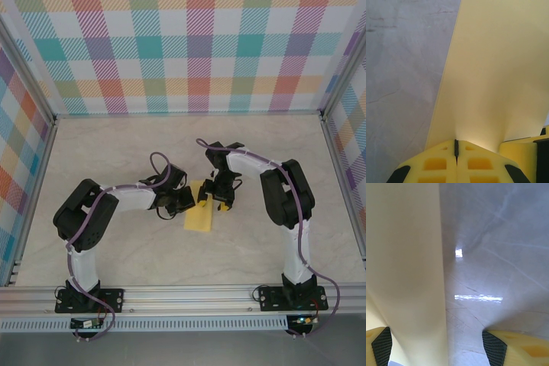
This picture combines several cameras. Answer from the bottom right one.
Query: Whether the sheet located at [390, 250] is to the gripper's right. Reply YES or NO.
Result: NO.
